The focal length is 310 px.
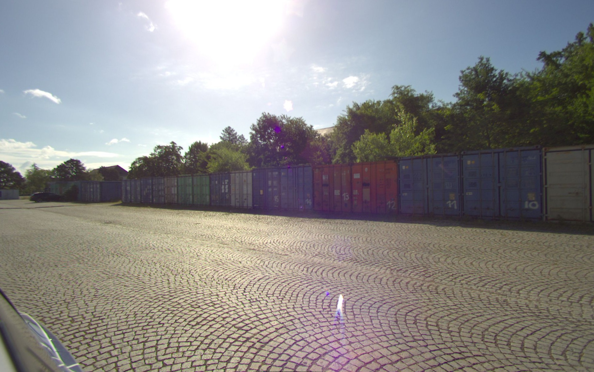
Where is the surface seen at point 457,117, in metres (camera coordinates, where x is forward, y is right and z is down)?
(28.26, 15.15, -6.01)

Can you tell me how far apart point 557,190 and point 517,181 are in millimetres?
1150

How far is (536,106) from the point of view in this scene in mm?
24558

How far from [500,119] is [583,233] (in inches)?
773

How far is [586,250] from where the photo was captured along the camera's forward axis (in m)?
6.63

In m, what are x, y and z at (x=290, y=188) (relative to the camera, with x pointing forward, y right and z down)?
(18.30, -0.14, 0.19)

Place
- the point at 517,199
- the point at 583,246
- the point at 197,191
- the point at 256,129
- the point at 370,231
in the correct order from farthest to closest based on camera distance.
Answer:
the point at 256,129
the point at 197,191
the point at 517,199
the point at 370,231
the point at 583,246

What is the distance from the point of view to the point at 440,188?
12832 mm

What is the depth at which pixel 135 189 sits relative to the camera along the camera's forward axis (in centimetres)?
3252

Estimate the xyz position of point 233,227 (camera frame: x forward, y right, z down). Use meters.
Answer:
(12.63, -2.43, 1.70)

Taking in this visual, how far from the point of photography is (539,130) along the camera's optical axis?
28.5m

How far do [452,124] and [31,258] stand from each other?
30631 mm

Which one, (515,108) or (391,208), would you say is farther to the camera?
(515,108)

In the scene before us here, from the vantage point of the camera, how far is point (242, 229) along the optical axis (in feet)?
38.8

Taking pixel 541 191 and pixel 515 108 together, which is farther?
pixel 515 108

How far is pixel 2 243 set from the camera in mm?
9574

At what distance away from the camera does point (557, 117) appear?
30.3 m

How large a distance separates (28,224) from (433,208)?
19610 millimetres

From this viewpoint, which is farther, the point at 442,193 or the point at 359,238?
the point at 442,193

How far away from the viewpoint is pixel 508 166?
446 inches

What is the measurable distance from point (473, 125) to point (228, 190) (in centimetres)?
2336

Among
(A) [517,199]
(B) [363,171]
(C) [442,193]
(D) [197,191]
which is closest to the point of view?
(A) [517,199]

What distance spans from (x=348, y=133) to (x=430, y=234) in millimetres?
28985
